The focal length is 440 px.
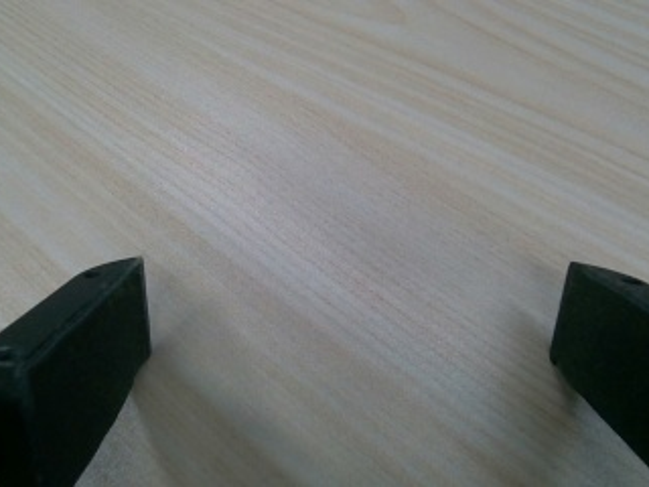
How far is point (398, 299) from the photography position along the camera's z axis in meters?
0.107

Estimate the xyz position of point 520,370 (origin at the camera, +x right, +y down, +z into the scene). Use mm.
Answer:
(44, 28, 100)

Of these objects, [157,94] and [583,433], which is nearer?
[583,433]

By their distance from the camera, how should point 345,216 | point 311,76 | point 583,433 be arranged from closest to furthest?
point 583,433 < point 345,216 < point 311,76

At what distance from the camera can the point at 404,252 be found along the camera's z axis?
0.369 ft

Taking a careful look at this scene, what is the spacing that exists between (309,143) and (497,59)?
2.80 inches

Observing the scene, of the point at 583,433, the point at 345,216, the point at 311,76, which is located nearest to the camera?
the point at 583,433

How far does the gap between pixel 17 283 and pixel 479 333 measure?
4.41 inches

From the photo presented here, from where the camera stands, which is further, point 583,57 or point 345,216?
point 583,57

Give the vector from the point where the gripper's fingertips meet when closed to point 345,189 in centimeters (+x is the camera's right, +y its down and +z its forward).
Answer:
(0.2, -2.1, 0.8)

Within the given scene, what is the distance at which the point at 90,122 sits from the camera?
128 millimetres

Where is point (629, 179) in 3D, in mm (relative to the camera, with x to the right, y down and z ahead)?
(85, -18, 126)

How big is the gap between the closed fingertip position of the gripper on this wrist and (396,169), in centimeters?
3.4

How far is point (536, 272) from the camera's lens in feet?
0.366

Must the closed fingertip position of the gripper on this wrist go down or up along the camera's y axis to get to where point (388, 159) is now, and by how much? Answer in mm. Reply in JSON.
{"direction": "up", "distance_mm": 30}

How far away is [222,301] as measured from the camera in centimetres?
10.5

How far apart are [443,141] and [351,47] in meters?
0.047

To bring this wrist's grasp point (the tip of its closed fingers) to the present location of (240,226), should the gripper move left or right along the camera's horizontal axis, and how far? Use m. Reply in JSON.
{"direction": "left", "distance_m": 0.026}

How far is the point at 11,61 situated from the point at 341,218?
0.400ft

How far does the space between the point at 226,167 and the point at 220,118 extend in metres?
0.018

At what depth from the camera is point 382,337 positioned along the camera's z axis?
4.03 inches

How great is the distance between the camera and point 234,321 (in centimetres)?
10.3

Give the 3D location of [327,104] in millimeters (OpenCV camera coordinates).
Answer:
(1, -42, 135)

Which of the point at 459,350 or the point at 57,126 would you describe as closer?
the point at 459,350

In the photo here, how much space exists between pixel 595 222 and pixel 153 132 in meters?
0.125

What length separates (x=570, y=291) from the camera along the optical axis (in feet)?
0.271

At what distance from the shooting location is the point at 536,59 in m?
0.147
